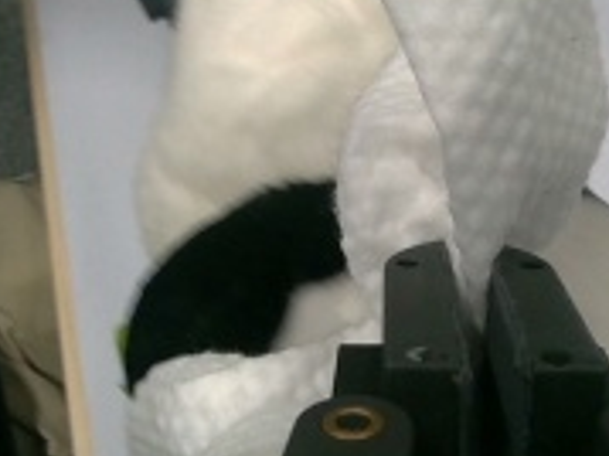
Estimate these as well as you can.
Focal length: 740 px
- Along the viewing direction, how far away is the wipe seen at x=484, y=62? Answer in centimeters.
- ~9.5 centimeters
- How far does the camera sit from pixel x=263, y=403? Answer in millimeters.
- ~124 millimeters
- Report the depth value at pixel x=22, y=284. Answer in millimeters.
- ~408 millimeters
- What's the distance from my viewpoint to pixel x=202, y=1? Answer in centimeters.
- ~19.7 centimeters
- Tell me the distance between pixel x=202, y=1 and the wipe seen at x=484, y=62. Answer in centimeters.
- ~11.9 centimeters
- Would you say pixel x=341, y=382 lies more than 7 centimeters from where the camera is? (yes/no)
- Yes
